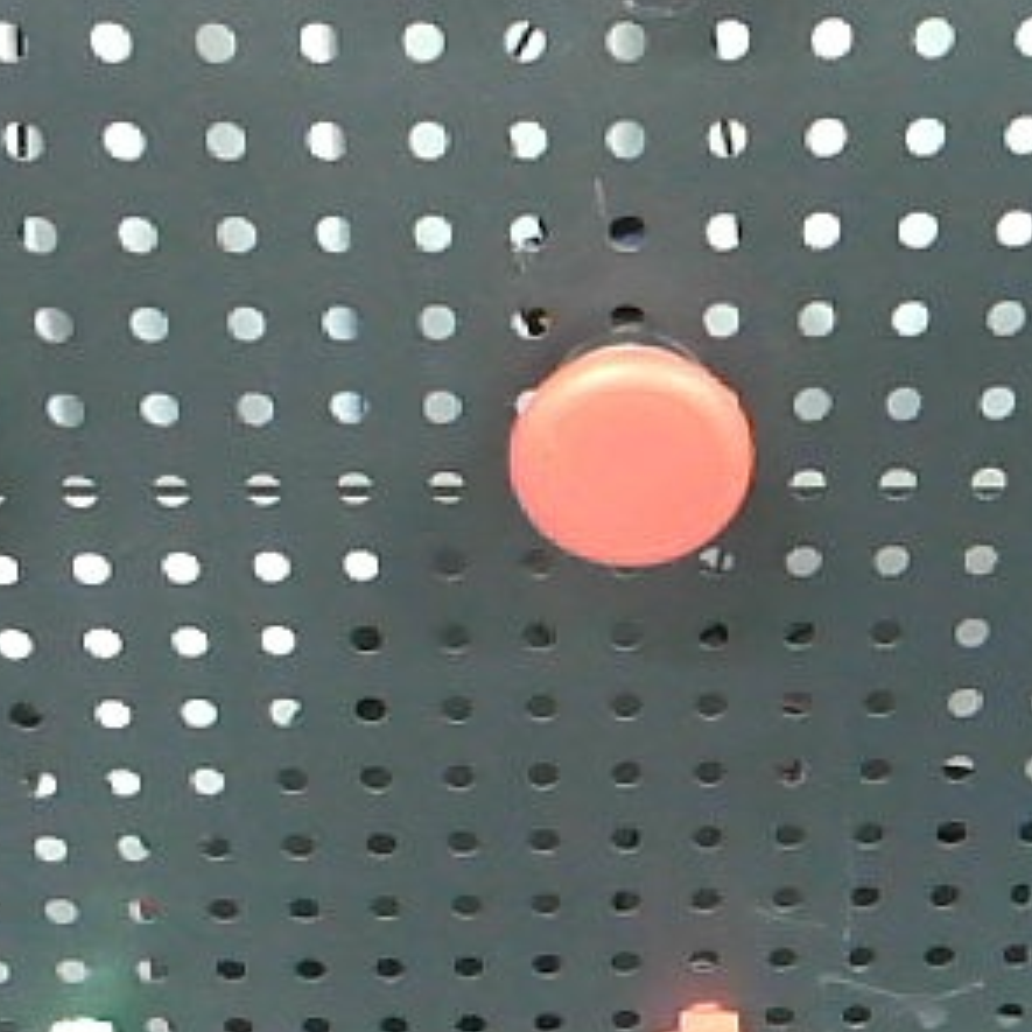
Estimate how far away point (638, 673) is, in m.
0.318
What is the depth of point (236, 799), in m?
0.328
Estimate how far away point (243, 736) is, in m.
0.322
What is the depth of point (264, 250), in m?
0.279
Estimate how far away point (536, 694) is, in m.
0.319
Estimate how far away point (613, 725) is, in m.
0.322
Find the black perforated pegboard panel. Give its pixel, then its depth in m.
(264, 491), 0.299 m
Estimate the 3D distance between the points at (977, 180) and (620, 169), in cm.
5.7
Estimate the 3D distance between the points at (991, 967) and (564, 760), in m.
0.102
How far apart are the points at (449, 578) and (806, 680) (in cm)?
6.9
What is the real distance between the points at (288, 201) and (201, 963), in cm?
16.5
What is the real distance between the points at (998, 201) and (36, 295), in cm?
15.7
